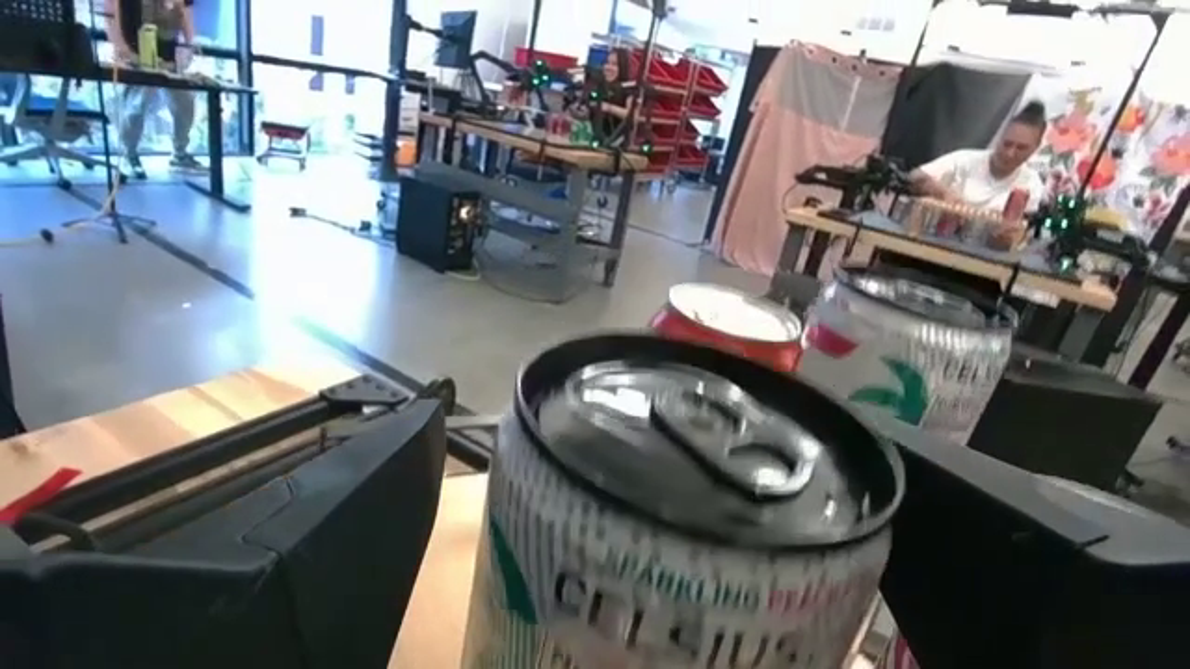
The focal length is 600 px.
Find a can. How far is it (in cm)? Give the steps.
Position in the image: (696, 485)
Endpoints: (488, 501), (899, 501)
Span in pixels = 899 - 488 = 411 px
Actual span ≈ 5.3 cm
Distance = focal length · actual span / span in pixels = 600 · 5.3 / 411 = 7.7 cm
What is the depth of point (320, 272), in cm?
324.7
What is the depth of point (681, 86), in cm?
460.4
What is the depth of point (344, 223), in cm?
392.4
